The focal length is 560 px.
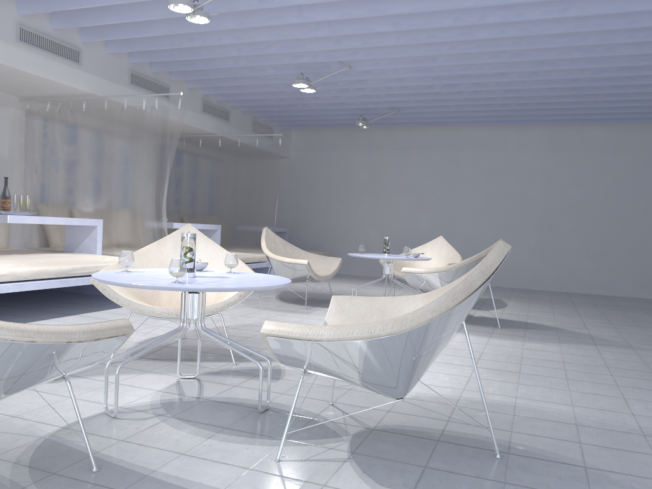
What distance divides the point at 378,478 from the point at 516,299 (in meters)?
5.81

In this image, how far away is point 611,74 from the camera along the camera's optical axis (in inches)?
225

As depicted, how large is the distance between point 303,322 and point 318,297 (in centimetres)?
170

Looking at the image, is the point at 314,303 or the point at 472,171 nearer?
the point at 314,303

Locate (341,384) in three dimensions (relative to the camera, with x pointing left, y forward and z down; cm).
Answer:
(-8, 279, 69)

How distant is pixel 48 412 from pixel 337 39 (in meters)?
4.17

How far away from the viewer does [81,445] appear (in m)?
1.89

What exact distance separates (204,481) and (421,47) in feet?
15.2

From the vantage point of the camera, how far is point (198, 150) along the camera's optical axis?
7.82 m

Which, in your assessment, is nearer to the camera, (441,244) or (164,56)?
(164,56)

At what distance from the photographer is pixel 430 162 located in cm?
926

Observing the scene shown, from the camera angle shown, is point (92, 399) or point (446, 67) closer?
point (92, 399)

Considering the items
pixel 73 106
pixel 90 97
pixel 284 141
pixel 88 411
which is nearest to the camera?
pixel 88 411

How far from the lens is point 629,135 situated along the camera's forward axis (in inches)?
324

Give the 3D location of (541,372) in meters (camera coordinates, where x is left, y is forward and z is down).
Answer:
(-1.24, 3.26, 0.74)

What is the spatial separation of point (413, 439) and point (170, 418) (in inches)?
36.9

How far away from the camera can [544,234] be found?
8.65 metres

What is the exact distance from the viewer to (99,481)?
5.38 feet

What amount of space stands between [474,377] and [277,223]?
24.4 ft

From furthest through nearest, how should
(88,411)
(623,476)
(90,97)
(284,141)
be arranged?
(284,141), (90,97), (88,411), (623,476)

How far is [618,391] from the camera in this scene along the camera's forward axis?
2.94 m

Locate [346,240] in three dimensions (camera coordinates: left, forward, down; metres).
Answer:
(-0.35, 9.77, -0.07)

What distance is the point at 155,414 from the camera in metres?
2.23
